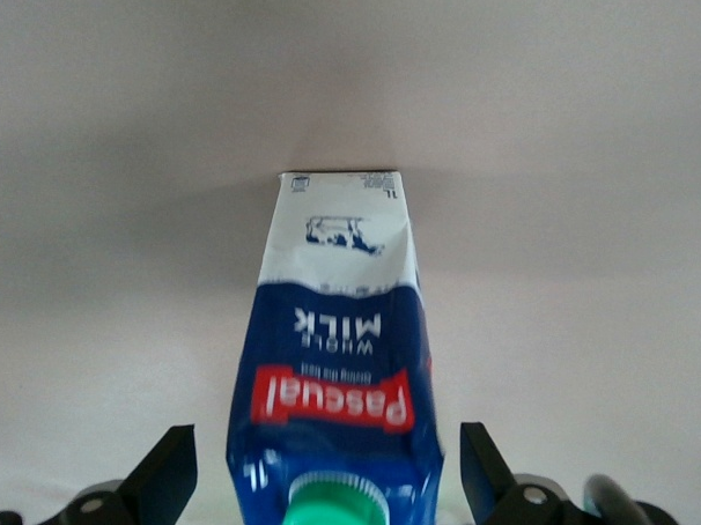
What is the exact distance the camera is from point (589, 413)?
444 mm

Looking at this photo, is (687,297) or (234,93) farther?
(687,297)

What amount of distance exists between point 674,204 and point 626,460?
36.0 centimetres

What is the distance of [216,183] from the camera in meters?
0.283

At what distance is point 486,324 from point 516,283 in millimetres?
47

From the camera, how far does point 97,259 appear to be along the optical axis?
322mm

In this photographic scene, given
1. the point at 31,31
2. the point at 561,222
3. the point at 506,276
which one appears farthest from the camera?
the point at 506,276

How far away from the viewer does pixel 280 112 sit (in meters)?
0.255

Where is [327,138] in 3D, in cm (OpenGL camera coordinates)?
(-1.3, 7.3, -26.4)

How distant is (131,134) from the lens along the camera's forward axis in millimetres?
264

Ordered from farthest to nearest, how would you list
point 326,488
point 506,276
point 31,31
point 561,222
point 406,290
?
1. point 506,276
2. point 561,222
3. point 31,31
4. point 406,290
5. point 326,488

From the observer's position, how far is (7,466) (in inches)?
20.24

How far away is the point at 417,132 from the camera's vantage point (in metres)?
0.262

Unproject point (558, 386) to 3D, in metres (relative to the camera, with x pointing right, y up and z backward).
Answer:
(0.196, -0.118, -0.416)

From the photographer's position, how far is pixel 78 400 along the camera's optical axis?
431 millimetres

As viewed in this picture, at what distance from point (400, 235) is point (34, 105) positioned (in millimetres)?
219

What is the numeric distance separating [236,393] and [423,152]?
178mm

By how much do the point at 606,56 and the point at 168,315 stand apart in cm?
34.2

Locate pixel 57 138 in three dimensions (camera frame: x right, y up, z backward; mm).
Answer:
(-173, 73, -265)

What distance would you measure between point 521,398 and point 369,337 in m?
0.315

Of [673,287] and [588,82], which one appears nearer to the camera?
[588,82]

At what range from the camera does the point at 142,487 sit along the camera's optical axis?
0.372 feet

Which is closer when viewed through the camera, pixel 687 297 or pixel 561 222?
pixel 561 222
